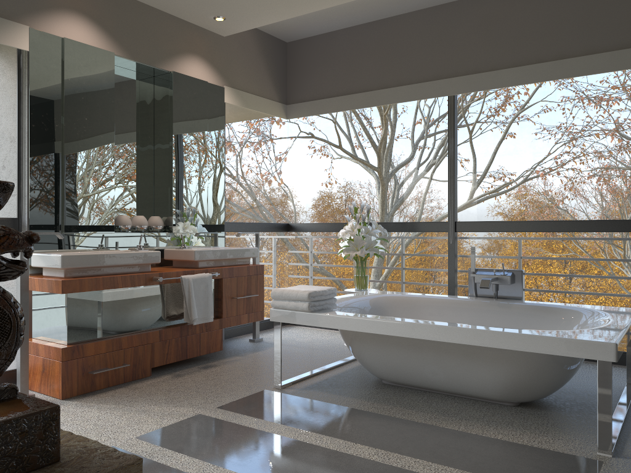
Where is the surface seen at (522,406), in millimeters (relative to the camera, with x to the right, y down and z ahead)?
(1176, 997, 3108)

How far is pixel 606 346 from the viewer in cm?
241

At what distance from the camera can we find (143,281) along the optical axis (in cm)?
369

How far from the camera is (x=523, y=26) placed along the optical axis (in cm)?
442

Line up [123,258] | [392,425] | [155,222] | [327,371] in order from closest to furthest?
[392,425] → [123,258] → [327,371] → [155,222]

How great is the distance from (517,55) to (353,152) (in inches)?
620

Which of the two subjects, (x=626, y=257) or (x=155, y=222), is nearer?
(x=155, y=222)

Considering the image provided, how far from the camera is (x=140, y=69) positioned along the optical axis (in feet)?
14.5

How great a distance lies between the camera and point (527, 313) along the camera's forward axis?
3683 millimetres

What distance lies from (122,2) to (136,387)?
2.81 m

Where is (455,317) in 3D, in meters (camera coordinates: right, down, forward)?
(1.01, 0.62, 3.95)

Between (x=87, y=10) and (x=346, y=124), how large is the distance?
1745 cm

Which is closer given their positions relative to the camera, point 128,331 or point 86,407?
point 86,407

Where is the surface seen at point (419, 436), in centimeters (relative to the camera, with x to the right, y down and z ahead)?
(51, 100, 265)

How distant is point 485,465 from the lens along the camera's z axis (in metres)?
2.32

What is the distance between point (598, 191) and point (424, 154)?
31.7m

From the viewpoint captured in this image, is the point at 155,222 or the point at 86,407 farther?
the point at 155,222

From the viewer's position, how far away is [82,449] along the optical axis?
0.74m

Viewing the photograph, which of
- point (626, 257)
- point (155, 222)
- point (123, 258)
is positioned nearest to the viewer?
point (123, 258)

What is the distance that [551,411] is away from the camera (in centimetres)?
302

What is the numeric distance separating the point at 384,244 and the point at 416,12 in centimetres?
1342

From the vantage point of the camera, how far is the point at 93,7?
3.92 meters

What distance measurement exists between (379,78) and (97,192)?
9.08 feet
